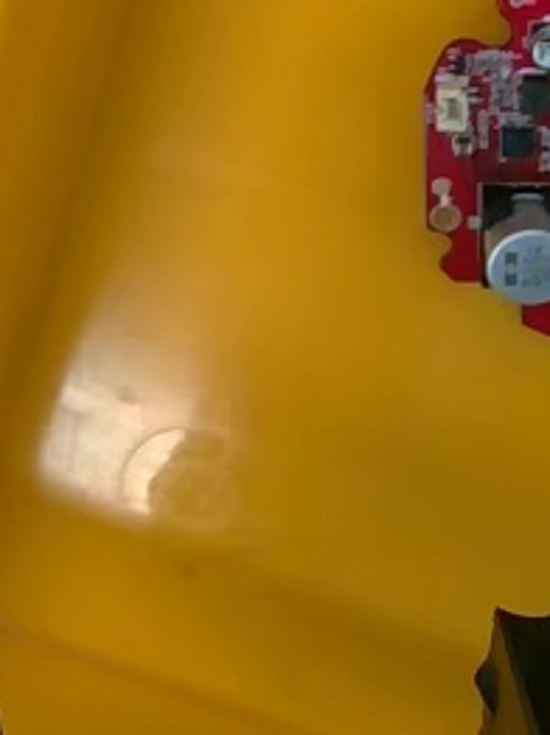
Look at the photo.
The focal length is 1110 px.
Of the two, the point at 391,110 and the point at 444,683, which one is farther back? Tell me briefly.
The point at 444,683 is further.
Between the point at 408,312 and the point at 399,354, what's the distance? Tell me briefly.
Approximately 1.0 cm.
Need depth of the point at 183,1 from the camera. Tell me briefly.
Somewhere near 20.6 cm.
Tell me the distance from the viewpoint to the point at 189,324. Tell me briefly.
I'd say 24.1 cm.
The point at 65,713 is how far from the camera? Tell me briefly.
Roughly 27.8 cm.
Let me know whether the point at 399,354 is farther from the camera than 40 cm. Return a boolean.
false
